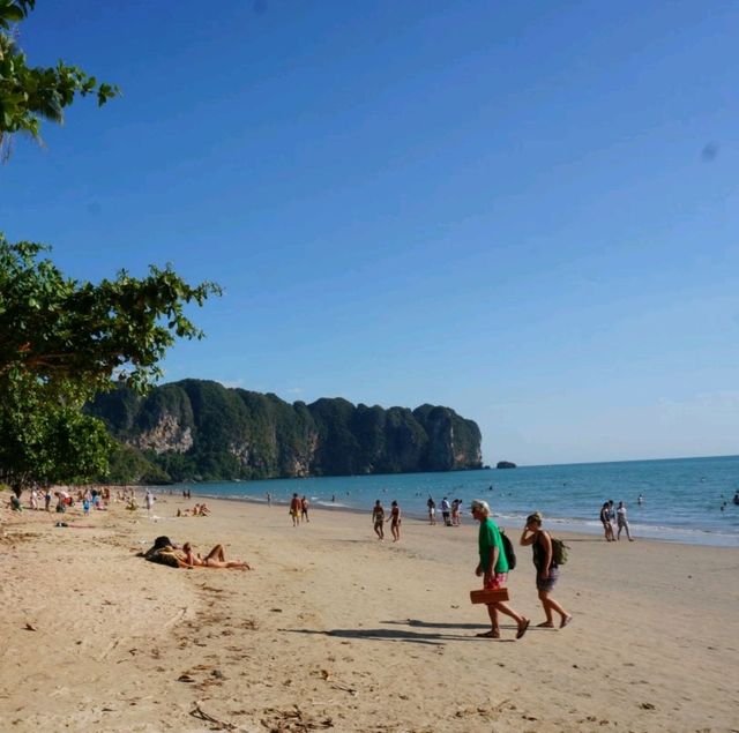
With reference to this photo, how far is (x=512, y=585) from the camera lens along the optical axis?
43.5 ft

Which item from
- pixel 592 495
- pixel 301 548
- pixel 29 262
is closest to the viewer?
pixel 29 262

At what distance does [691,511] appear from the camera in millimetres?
44719

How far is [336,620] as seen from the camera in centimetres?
911

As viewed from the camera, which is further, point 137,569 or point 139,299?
point 137,569

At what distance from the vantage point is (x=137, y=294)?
834cm

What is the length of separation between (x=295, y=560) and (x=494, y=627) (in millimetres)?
8938

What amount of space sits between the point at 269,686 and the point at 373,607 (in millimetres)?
4267

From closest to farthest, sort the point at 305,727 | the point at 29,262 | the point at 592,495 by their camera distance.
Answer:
1. the point at 305,727
2. the point at 29,262
3. the point at 592,495

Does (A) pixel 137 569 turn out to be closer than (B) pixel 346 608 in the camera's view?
No

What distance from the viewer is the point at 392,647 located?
7.72 metres

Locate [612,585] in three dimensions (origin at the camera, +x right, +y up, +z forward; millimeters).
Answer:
(5318, -4800, 14219)

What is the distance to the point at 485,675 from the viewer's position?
665 cm

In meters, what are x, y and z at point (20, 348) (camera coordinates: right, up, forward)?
(-4.23, 0.22, 7.88)

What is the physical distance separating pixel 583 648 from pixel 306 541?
15880mm

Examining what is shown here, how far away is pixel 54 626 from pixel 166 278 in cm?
445

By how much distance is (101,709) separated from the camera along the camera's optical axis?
5.43m

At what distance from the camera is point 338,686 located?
6203 millimetres

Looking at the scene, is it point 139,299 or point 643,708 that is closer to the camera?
point 643,708

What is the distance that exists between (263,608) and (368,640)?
7.68 ft

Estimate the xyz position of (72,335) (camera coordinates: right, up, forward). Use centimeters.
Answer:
(-376, 39, 823)

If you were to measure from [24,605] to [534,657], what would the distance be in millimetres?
6517

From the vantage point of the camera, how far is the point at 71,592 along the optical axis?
372 inches
